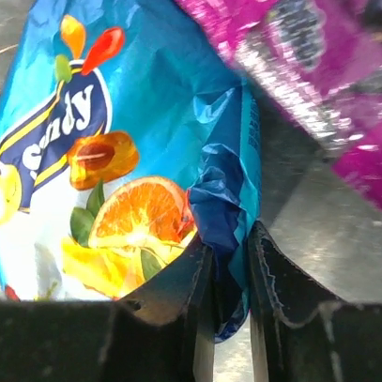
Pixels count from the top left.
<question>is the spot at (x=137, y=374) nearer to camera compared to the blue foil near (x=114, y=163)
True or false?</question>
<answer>True.</answer>
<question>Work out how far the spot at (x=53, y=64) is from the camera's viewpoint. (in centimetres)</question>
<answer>Approximately 15.6 centimetres.</answer>
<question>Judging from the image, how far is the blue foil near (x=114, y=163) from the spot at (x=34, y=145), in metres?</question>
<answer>Looks like 0.037 metres.</answer>
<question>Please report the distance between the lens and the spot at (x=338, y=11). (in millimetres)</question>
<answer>116 millimetres.</answer>
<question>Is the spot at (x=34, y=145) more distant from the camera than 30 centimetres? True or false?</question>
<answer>False.</answer>
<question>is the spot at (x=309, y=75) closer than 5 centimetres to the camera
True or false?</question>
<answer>False.</answer>
